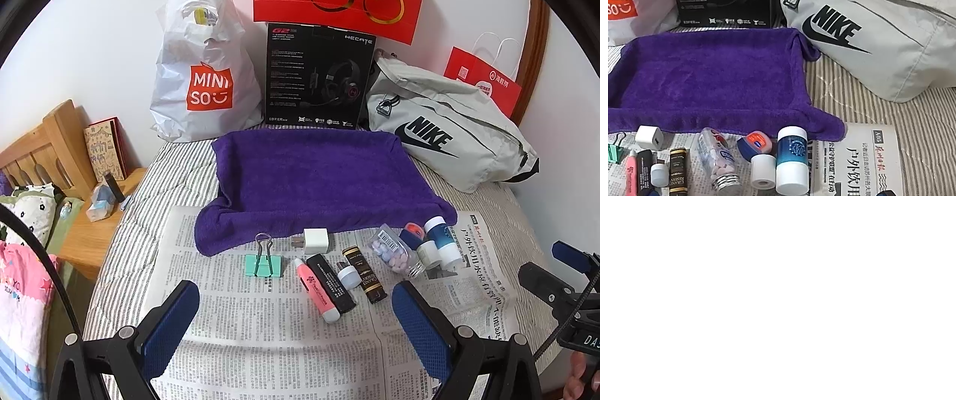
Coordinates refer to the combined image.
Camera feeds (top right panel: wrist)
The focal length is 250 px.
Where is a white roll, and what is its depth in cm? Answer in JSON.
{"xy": [763, 171], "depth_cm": 26.8}
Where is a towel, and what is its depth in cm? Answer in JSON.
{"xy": [705, 82], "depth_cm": 39.6}
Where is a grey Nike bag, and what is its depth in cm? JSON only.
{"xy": [887, 22], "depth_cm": 30.4}
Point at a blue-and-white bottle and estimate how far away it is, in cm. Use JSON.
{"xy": [792, 160], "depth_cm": 26.6}
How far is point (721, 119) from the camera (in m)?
0.314
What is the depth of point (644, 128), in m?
0.310
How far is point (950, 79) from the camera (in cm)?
29.4
